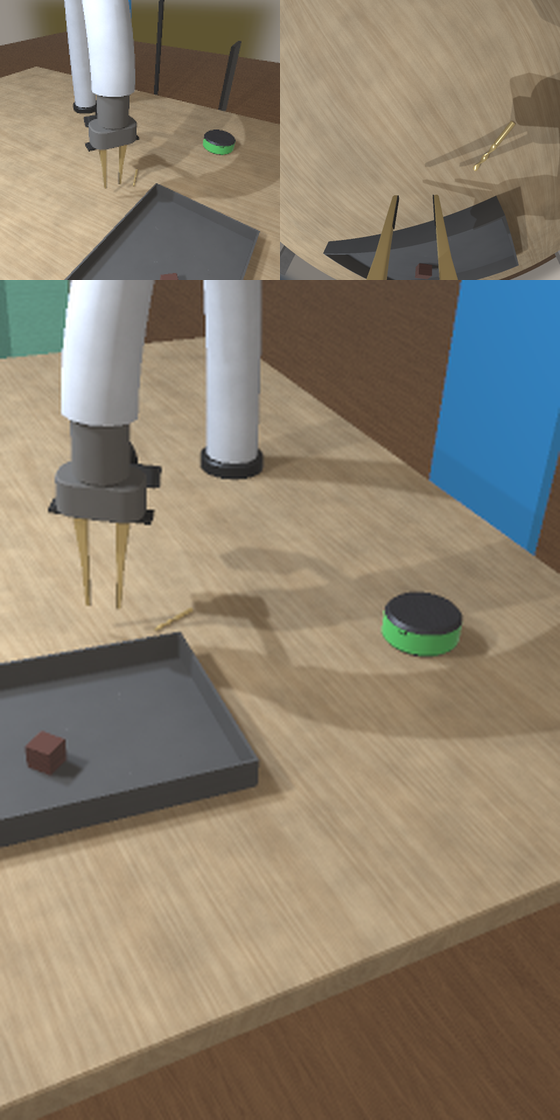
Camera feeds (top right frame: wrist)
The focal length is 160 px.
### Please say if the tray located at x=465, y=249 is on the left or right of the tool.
right

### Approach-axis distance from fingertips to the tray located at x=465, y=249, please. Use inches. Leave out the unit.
0.9

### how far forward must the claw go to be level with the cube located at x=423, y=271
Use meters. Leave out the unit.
0.006

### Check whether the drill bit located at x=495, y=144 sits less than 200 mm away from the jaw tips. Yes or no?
Yes

